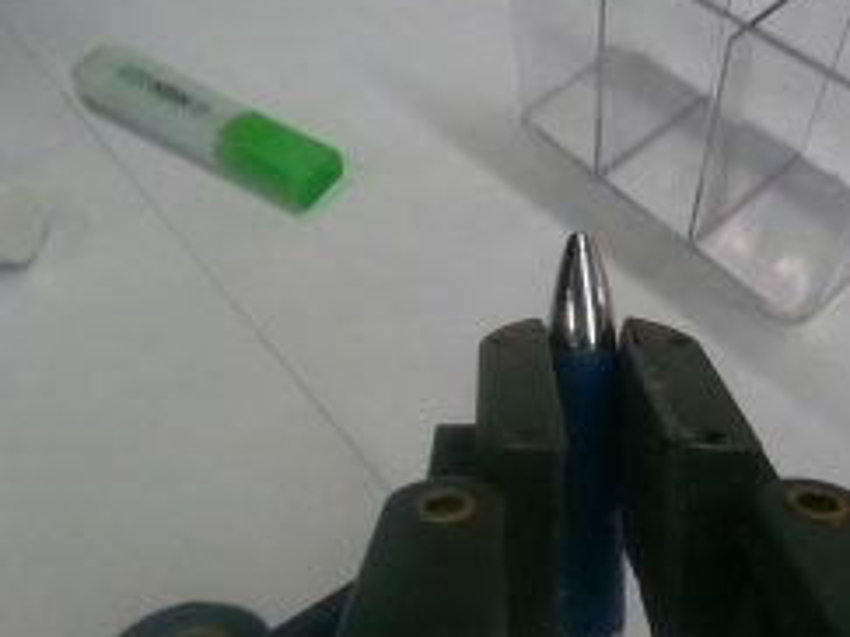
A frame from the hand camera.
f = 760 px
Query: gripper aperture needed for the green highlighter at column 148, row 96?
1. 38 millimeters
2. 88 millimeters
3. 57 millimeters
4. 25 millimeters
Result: 4
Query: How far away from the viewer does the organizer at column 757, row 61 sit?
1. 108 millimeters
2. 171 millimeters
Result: 2
